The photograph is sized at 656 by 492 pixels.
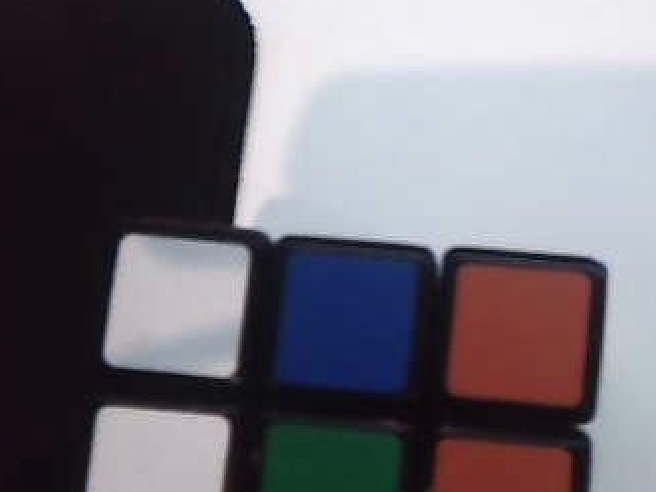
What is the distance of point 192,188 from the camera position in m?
0.164

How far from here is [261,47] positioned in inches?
6.64

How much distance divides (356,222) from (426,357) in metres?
0.064

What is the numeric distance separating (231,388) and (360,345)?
1.5 cm

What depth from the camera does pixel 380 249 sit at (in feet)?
0.339

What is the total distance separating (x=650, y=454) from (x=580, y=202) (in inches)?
1.77

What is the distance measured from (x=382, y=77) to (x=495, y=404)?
0.082 meters

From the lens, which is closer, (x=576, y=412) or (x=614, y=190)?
(x=576, y=412)

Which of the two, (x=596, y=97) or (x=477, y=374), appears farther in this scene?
(x=596, y=97)

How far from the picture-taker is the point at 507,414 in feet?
0.324

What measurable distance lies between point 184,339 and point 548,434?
0.137ft

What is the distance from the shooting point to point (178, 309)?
10.5cm

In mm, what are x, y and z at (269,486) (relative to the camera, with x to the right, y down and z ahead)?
(-6, 26, 101)

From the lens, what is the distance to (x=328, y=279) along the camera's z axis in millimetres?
103

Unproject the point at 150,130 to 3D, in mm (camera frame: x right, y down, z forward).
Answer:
(-31, -20, 166)

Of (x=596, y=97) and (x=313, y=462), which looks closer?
(x=313, y=462)

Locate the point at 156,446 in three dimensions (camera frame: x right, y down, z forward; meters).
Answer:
(-0.019, 0.022, 0.103)

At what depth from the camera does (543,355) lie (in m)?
0.099

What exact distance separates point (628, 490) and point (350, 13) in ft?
0.318

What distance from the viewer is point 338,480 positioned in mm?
100

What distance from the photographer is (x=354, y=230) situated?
0.162 m
